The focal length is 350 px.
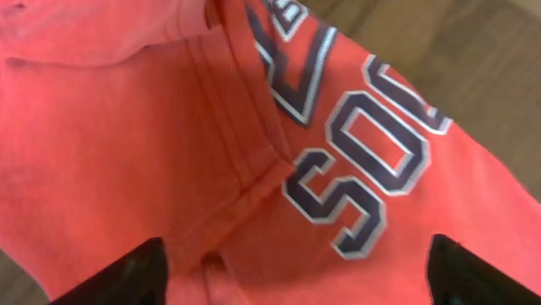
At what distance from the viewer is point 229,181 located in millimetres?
154

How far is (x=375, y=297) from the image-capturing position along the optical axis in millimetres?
143

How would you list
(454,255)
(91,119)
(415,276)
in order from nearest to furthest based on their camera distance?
(454,255)
(415,276)
(91,119)

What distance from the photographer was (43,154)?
0.555 ft

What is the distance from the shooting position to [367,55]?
17.0 centimetres

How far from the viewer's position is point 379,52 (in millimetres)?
177

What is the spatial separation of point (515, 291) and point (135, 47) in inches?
6.60

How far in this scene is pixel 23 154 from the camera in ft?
0.56

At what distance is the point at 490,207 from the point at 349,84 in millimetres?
84

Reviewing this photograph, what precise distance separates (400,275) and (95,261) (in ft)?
0.42

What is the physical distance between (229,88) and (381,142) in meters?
0.08

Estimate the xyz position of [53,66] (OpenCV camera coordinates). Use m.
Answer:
(-0.106, -0.042, 0.176)

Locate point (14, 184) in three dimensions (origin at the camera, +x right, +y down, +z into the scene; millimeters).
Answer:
(-117, 14, 168)

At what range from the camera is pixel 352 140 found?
161 mm

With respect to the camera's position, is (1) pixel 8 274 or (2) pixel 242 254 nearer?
(2) pixel 242 254

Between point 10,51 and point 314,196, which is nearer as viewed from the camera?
point 314,196

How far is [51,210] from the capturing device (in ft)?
0.54

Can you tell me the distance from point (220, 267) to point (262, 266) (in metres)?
0.02

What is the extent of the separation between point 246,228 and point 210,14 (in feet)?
0.35

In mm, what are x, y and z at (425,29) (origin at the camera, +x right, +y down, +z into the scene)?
(82, -65, 177)

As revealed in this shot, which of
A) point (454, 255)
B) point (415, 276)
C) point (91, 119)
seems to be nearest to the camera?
point (454, 255)

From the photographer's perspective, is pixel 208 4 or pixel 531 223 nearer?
pixel 531 223

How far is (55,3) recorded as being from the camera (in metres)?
0.18
